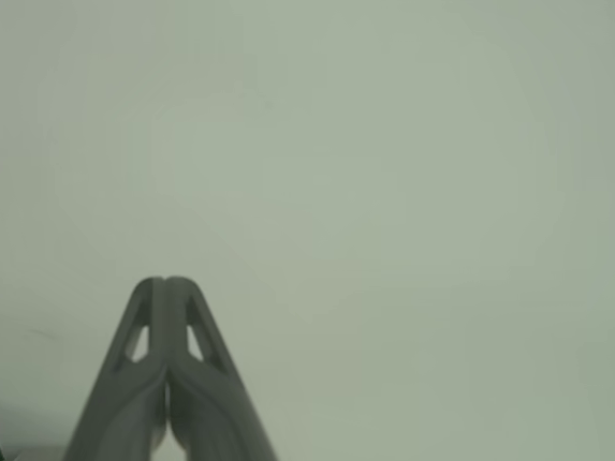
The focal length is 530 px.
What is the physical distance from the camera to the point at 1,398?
725 millimetres

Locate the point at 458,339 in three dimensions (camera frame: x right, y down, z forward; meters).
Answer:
(0.179, 0.132, 0.705)

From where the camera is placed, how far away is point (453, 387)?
743mm

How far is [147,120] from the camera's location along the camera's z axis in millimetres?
543

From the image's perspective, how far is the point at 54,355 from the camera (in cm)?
68.8

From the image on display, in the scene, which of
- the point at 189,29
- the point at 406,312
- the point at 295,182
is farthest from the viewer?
the point at 406,312

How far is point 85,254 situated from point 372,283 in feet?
1.147

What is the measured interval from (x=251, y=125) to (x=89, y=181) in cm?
19.7

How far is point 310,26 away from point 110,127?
0.231 metres

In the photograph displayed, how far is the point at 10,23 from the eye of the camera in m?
0.480

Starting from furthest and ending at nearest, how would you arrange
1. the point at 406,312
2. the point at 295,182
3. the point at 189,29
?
the point at 406,312 → the point at 295,182 → the point at 189,29

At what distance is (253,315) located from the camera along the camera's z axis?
67.2cm

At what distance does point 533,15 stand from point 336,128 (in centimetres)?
19.8

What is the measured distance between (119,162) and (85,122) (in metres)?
0.058

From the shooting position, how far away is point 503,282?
0.668m

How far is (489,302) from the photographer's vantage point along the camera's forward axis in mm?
681

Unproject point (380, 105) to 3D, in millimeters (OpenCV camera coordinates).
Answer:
(71, -126, 558)

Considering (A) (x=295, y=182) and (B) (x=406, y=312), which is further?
(B) (x=406, y=312)

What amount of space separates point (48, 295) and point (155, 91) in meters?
0.314

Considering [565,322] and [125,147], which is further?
[565,322]

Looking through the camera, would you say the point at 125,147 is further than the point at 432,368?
No

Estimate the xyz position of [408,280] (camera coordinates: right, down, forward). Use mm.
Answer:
(113, 58, 660)

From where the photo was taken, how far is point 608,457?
0.818 meters
